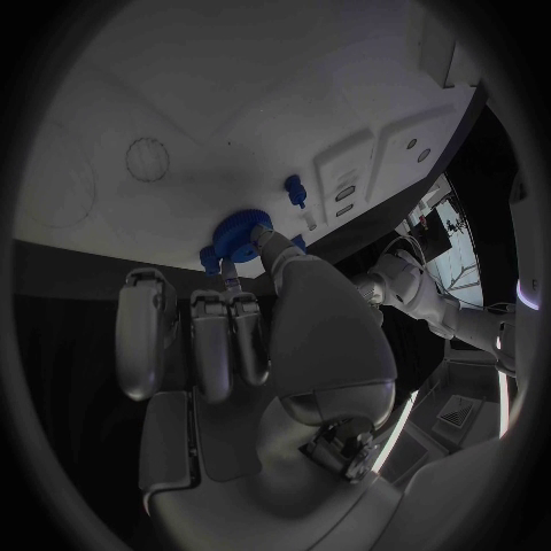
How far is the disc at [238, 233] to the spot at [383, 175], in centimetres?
16.6
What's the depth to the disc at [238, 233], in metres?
0.129
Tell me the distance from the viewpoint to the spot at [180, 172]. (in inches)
2.8
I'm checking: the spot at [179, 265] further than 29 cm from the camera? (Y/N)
N
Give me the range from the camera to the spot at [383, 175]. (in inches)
5.2
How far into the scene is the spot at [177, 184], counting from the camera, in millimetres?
76
